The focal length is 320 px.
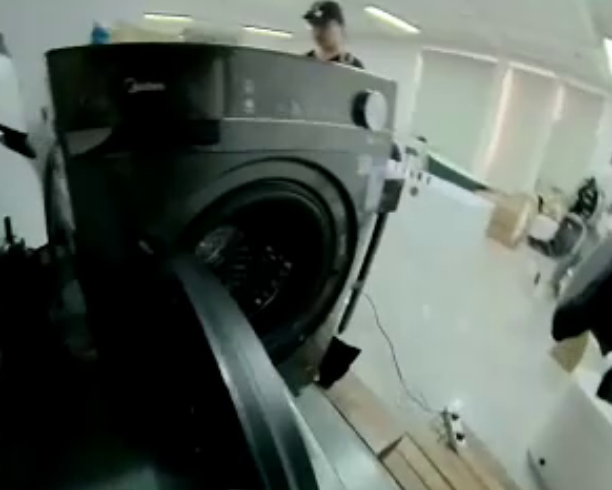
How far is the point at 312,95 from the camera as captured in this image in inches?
19.68

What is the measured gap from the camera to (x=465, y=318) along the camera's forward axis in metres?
2.38

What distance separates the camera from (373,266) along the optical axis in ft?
8.98

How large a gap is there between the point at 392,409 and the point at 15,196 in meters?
1.79

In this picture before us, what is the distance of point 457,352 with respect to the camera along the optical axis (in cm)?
197.3

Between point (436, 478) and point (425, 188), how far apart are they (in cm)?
287.4

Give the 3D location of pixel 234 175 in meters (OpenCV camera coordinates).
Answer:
(-0.096, -0.101, 0.462)

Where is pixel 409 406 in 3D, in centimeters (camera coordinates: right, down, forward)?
(52.6, 71.0, 144.1)

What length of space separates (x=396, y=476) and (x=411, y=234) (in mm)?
2738

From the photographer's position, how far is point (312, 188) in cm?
59.0

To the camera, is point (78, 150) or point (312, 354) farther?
point (312, 354)

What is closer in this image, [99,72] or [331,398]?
[99,72]

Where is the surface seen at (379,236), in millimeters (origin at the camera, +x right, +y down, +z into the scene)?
(337, -43, 1588)

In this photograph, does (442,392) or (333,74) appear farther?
(442,392)

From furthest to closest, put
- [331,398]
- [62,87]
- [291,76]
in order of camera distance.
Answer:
[331,398] > [291,76] > [62,87]

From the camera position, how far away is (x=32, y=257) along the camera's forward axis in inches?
26.24

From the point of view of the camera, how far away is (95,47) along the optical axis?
0.29 metres

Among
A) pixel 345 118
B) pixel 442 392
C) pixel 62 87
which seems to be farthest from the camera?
pixel 442 392

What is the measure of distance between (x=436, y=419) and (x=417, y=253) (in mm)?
2072

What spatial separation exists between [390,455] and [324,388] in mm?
315

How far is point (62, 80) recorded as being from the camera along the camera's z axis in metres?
0.28

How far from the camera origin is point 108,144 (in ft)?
1.09

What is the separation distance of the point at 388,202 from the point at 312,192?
3.029 ft
